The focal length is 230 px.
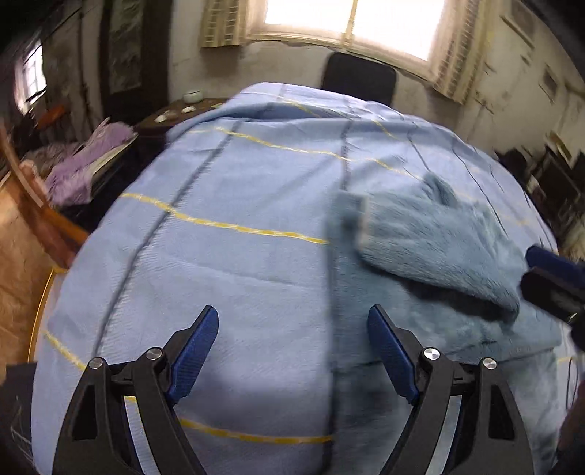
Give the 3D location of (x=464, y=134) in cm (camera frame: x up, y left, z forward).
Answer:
(77.5, -115.2, 104.5)

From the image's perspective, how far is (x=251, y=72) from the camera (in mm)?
1043

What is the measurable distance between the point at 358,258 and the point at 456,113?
1.563m

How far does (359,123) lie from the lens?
1.183 feet

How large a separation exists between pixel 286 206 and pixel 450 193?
7.86 inches

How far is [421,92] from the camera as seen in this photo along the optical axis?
95.7cm

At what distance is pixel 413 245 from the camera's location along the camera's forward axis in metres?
0.143

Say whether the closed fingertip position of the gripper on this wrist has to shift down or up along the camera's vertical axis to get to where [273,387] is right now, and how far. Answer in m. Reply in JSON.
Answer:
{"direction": "down", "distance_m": 0.050}

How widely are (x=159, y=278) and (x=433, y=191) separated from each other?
0.968 feet

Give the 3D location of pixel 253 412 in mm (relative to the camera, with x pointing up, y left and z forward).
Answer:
(-97, 24, 107)

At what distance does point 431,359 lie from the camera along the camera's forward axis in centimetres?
6.8

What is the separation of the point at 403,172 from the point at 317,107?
7.83 inches

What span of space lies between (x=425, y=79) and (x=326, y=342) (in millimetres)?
1504

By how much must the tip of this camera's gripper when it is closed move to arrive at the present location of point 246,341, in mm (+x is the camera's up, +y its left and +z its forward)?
(-25, 30, 4)

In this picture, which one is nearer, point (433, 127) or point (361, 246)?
point (361, 246)

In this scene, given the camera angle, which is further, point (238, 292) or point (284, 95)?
point (284, 95)

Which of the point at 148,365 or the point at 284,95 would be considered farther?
the point at 284,95

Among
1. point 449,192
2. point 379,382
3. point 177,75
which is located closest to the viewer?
point 379,382

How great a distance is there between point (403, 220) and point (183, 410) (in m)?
0.203

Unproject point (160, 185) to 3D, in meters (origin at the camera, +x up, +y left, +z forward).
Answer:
(0.068, 0.142, 0.204)

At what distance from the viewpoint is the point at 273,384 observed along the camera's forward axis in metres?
0.120

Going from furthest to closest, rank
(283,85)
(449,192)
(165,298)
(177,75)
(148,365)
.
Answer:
(177,75)
(283,85)
(449,192)
(165,298)
(148,365)

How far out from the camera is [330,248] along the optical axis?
19.1 cm

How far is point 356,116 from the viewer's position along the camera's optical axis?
380mm

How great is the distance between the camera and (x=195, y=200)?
20.1cm

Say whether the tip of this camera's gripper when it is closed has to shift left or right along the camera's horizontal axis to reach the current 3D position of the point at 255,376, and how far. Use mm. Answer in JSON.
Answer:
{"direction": "left", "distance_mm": 23}

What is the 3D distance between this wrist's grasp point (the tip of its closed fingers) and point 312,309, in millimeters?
30
